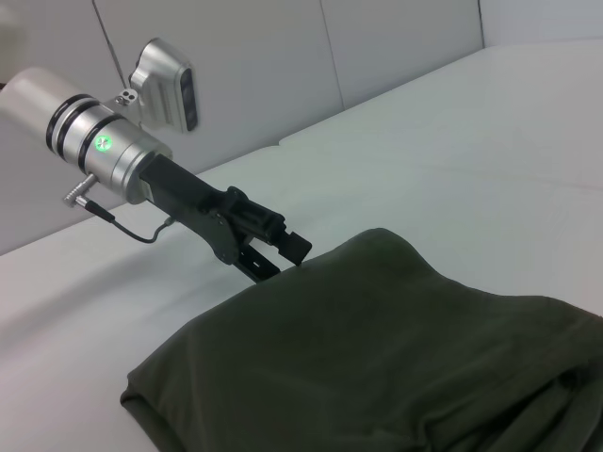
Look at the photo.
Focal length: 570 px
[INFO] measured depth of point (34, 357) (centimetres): 51.7
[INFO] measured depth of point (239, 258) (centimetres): 50.8
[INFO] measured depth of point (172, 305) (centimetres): 54.3
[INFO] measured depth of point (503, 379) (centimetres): 32.3
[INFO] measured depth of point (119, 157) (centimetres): 48.9
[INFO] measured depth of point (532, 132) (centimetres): 70.9
